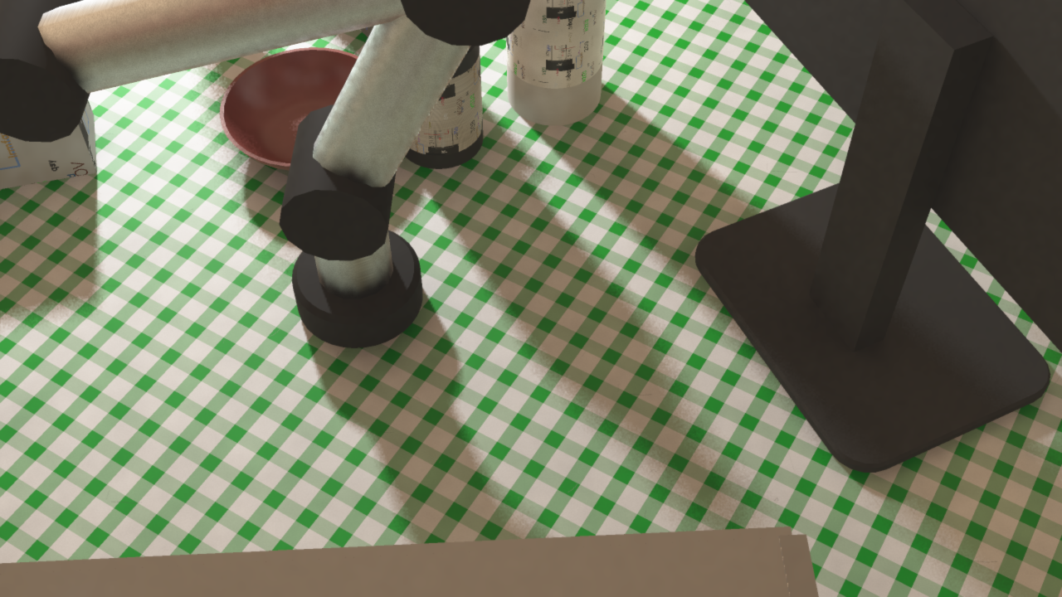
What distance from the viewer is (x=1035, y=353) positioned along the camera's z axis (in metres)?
0.892

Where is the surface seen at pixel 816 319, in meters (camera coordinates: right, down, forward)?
(0.198, 0.015, 0.910)

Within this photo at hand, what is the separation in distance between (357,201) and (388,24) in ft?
0.406

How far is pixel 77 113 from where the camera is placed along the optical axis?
0.772m

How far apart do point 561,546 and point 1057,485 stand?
0.512 metres

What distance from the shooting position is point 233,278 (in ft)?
3.103

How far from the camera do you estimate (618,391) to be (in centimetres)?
88.5

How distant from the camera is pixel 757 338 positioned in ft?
2.953

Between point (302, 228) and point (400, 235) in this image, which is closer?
point (302, 228)

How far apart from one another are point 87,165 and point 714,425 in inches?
20.22

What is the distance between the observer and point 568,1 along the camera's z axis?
943 millimetres

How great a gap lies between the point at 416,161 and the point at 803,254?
0.989 feet

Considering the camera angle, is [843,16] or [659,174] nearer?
[843,16]

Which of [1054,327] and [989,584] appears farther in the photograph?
[989,584]

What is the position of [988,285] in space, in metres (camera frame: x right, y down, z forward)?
(0.329, -0.009, 0.941)

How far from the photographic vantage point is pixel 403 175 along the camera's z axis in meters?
1.008

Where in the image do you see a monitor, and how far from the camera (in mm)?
(909, 155), 750 mm

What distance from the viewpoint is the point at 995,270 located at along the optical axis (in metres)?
0.758
